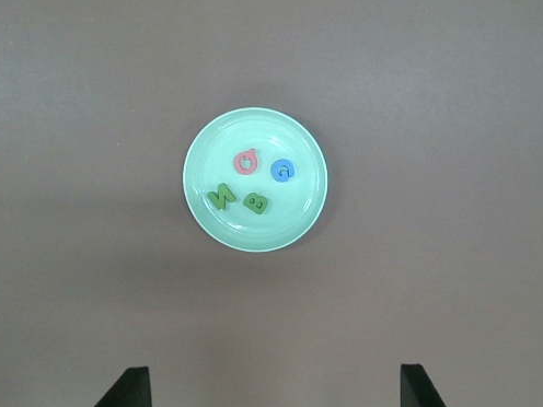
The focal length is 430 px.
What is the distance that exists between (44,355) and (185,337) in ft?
0.76

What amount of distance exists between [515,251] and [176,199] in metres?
0.50

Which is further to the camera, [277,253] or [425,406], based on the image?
[277,253]

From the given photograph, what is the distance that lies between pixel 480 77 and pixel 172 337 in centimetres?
58.7

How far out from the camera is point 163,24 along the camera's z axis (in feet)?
1.93

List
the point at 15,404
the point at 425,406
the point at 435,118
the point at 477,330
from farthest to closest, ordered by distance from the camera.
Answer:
the point at 15,404
the point at 477,330
the point at 435,118
the point at 425,406

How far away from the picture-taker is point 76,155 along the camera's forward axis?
62.8cm

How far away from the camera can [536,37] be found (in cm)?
54.5

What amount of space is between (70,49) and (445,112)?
1.709 feet

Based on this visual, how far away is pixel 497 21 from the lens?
547mm

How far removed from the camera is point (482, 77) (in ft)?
1.83

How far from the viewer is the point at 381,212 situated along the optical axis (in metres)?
0.60

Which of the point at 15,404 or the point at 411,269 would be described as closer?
the point at 411,269

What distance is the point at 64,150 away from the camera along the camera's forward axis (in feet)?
2.06

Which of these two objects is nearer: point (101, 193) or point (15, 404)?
point (101, 193)

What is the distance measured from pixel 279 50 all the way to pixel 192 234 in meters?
0.29

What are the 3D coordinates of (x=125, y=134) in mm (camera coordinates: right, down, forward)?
(-205, -97, 617)

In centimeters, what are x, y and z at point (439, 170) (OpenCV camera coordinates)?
(23.7, -4.7, 58.3)

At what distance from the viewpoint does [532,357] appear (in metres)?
0.61

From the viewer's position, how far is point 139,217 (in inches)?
24.95

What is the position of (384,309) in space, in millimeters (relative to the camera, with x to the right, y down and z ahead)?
(171, 159, 622)

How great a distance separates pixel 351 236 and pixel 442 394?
295 mm

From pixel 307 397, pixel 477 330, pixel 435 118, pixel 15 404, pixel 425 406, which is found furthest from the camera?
pixel 15 404
